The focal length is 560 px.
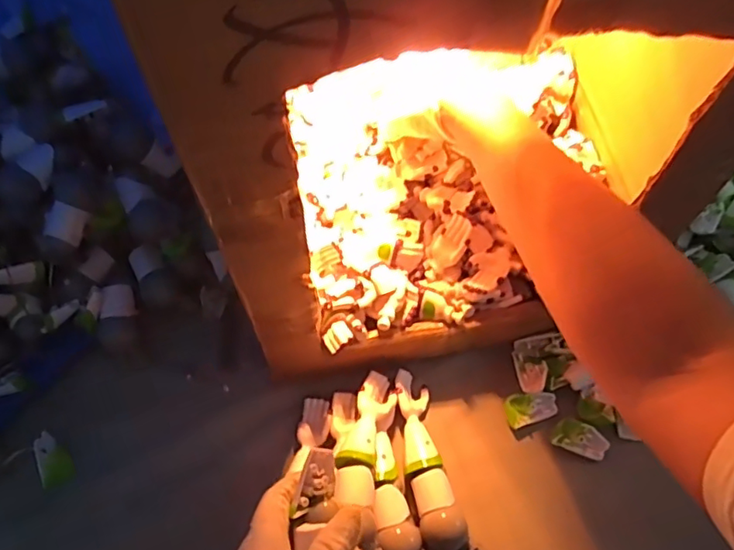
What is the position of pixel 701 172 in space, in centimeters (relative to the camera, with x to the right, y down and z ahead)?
(21.2, -6.3, 37.3)

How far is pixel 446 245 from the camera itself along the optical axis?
0.482 metres

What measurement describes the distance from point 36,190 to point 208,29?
1.151ft

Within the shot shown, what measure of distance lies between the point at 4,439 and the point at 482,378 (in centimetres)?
43.3

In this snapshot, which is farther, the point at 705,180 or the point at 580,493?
the point at 580,493

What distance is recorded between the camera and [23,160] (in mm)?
471

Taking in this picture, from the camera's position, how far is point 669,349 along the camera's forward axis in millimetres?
293

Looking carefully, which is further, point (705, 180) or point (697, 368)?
point (705, 180)

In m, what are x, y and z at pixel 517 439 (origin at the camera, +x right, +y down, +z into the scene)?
(0.131, 0.145, 0.484)

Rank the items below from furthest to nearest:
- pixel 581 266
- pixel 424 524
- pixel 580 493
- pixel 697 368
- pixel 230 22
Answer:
pixel 580 493
pixel 424 524
pixel 581 266
pixel 697 368
pixel 230 22

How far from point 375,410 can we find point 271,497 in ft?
0.458

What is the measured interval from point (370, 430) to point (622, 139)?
314mm

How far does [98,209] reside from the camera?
1.546ft

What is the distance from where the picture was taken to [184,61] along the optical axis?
0.212 metres

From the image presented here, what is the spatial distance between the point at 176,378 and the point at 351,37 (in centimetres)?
38.3

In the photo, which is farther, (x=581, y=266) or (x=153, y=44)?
(x=581, y=266)

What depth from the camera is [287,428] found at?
50.8 cm

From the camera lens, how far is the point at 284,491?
0.347m

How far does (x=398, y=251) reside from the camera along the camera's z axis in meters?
0.478

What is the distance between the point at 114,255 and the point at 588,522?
484 millimetres

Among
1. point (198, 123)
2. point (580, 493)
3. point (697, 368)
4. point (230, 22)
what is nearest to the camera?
point (230, 22)

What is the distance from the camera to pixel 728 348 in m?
0.281

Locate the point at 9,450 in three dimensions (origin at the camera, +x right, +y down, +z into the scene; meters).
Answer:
(-0.318, 0.156, 0.470)
